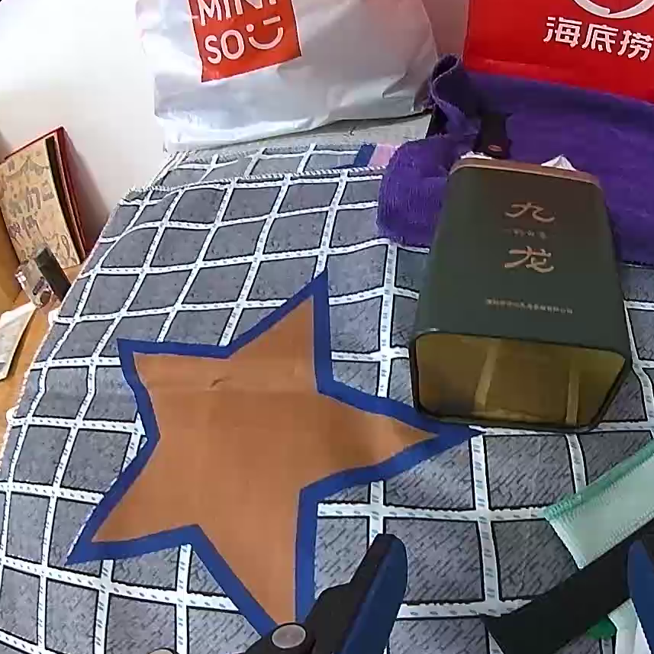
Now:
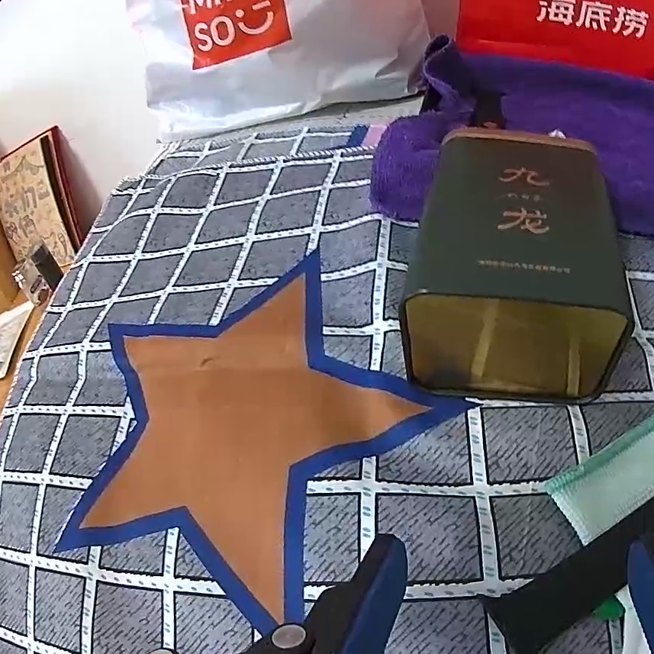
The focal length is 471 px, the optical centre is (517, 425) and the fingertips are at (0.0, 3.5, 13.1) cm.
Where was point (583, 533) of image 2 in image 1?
[578, 558]
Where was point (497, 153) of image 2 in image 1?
[504, 186]
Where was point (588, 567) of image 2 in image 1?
[583, 589]
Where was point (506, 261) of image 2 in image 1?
[512, 301]
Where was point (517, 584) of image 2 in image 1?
[516, 605]
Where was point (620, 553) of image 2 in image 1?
[615, 567]
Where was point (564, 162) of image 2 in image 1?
[568, 196]
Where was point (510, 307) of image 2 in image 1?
[515, 343]
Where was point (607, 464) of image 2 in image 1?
[603, 493]
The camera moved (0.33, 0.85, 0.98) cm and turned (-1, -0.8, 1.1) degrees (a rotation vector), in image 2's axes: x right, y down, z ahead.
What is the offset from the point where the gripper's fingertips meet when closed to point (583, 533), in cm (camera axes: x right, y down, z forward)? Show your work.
Same point in image 1: (578, 558)
Lens distortion: too large to triangulate
Estimated depth ≈ 17.1 cm
Right of the camera = (x − centre x) × depth ÷ focal length = (583 − 517) × 17.1 ÷ 471 = 2.4 cm
Down from the camera = (y − centre y) × depth ÷ focal length = (533 − 425) × 17.1 ÷ 471 = 3.9 cm
From the fingertips = (right, down, depth) − fingertips = (2.4, 3.9, 17.1) − (0.0, 3.5, 13.1) = (2.4, 0.4, 4.0) cm
Would closing now pinch that exact spot? no
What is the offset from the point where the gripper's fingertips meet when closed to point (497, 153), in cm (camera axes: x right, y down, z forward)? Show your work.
Same point in image 1: (504, 186)
Lens distortion: too large to triangulate
Estimated depth ≈ 18.7 cm
Right of the camera ≈ -0.9 cm
Down from the camera ≈ -12.3 cm
From the fingertips = (right, down, depth) − fingertips = (-0.9, -12.3, 18.7) − (0.0, 3.5, 13.1) = (-0.9, -15.8, 5.6) cm
Would closing now pinch that exact spot? no
